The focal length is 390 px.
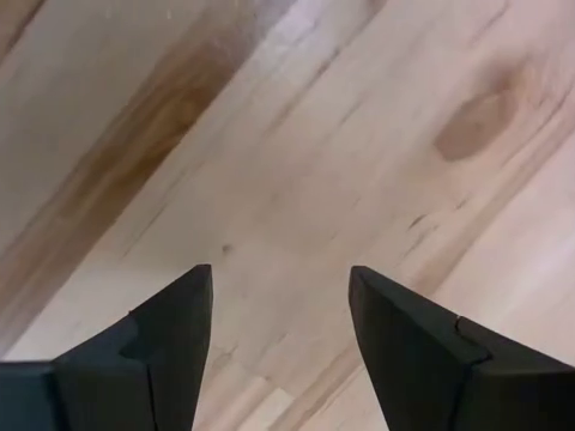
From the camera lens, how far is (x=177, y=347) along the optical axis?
68mm

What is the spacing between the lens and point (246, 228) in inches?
4.49

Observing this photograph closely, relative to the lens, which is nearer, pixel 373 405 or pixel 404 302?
pixel 404 302

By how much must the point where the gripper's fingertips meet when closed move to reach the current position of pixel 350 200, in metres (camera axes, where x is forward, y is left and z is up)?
(0.010, -0.019, 0.025)

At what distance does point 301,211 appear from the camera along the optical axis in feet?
0.384

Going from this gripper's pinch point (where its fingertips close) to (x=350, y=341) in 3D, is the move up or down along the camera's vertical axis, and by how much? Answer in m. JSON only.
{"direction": "down", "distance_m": 0.024}

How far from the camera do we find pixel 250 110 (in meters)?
0.105

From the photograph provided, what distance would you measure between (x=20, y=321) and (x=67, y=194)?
4.1 centimetres

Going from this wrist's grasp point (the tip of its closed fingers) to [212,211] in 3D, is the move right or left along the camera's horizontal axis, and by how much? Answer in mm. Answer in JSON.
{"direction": "left", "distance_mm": 22}

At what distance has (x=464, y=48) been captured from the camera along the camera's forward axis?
11.6 centimetres

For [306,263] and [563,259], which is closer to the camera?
[306,263]

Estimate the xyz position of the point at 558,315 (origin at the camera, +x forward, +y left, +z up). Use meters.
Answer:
(0.158, -0.104, -0.039)

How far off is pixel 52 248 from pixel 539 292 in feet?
0.549

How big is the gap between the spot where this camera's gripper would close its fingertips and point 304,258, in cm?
1.5

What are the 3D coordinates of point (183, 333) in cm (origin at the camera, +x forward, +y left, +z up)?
(7.2, 2.0, -2.2)

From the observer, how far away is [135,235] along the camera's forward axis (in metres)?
0.106

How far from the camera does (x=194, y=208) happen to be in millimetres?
108

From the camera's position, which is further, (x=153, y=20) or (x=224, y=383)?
(x=224, y=383)

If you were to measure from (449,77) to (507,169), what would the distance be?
0.124 feet

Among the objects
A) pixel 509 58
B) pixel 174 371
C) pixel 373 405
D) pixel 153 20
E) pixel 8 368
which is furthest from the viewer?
pixel 373 405

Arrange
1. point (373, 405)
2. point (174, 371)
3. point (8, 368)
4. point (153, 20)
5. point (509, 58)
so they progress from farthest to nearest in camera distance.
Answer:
point (373, 405) → point (509, 58) → point (153, 20) → point (174, 371) → point (8, 368)

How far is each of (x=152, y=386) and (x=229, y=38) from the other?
8.2 cm

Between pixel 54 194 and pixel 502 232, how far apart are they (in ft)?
0.464

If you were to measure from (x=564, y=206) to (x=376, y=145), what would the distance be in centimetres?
7.6

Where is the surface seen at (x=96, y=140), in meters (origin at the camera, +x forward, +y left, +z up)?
(0.096, 0.049, 0.019)

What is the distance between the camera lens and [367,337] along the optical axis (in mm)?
96

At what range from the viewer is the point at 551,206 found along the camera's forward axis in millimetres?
141
